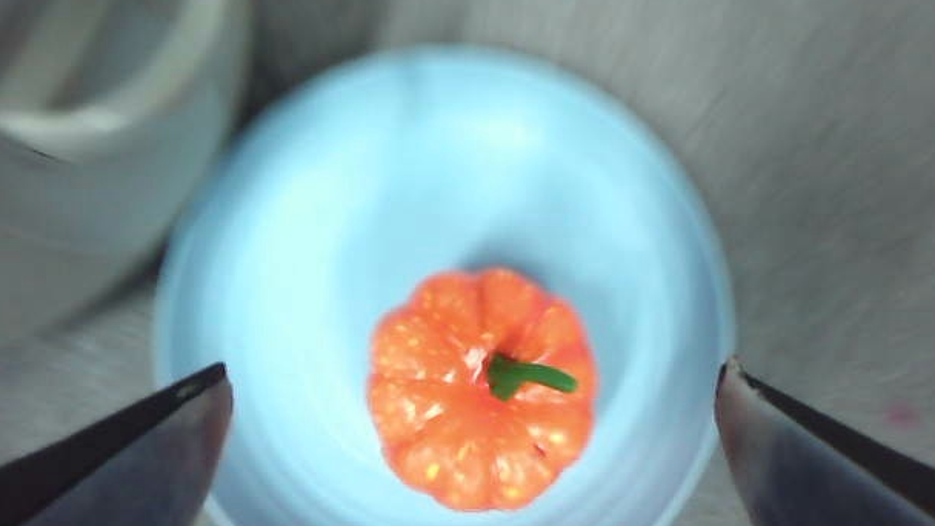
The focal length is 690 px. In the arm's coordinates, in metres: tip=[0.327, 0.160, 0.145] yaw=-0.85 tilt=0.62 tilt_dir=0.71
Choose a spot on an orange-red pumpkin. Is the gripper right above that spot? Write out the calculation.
Orange-red pumpkin: at (480, 386)
Going straight down, the gripper lands at: (471, 398)
Offset right in the image ≈ 0.003 m
Offset up in the image ≈ 0.004 m
Image right, in the arm's axes = (cos(yaw), sin(yaw)) = (cos(-0.85), sin(-0.85)) = (0.660, -0.751)
Image up, in the arm's axes = (-sin(yaw), cos(yaw)) = (0.751, 0.660)
Move = offset right × image right + offset up × image up = 0.003 × (0.660, -0.751) + 0.004 × (0.751, 0.660) = (0.005, 0.000) m
Goal = tip + move = (0.327, 0.160) + (0.005, 0.000) = (0.332, 0.160) m
Length of the move = √(0.005² + 0.000²) = 0.005 m
Lined up (within 0.02 m)? 0.005 < 0.02, so yes
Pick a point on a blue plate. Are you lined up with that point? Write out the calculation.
Blue plate: at (312, 205)
Going straight down, the gripper lands at: (471, 398)
Offset right in the image ≈ -0.063 m
Offset up in the image ≈ 0.077 m
Image right, in the arm's axes = (cos(yaw), sin(yaw)) = (cos(-0.85), sin(-0.85)) = (0.660, -0.751)
Image up, in the arm's axes = (-sin(yaw), cos(yaw)) = (0.751, 0.660)
Move = offset right × image right + offset up × image up = -0.063 × (0.660, -0.751) + 0.077 × (0.751, 0.660) = (0.016, 0.098) m
Goal = tip + move = (0.327, 0.160) + (0.016, 0.098) = (0.343, 0.258) m
Length of the move = √(0.016² + 0.098²) = 0.099 m
Lined up (within 0.02 m)? 0.099 ≥ 0.02, so no
